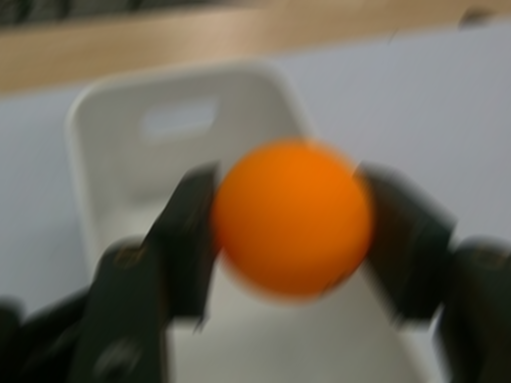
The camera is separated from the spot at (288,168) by 87 millimetres.
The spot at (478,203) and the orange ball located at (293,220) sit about 245 millimetres from each other.
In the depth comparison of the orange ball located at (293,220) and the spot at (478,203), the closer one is the orange ball located at (293,220).
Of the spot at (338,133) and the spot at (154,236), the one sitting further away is the spot at (338,133).
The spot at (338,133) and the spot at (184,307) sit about 232 millimetres from each other.
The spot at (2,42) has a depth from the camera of 307 millimetres.
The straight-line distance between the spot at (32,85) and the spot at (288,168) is 296 millimetres.
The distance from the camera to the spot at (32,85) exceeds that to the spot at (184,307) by 210 millimetres.
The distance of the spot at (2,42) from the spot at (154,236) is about 341 millimetres.
